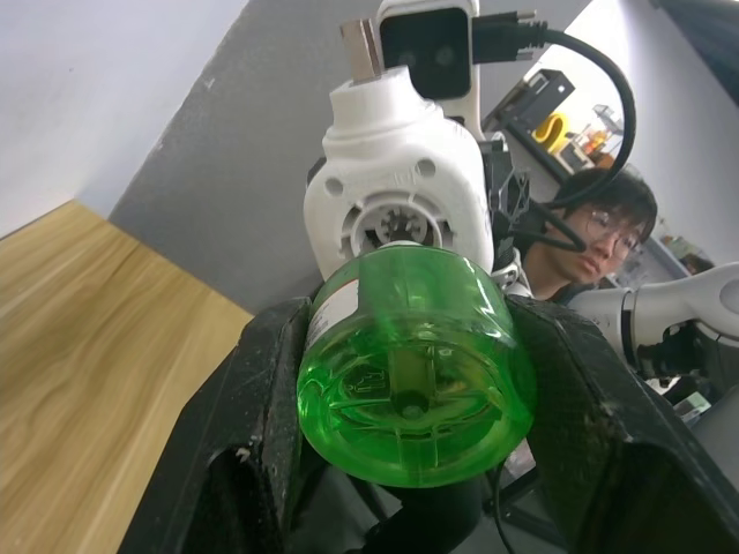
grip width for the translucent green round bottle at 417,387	0.040 metres
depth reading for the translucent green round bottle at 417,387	0.079 metres
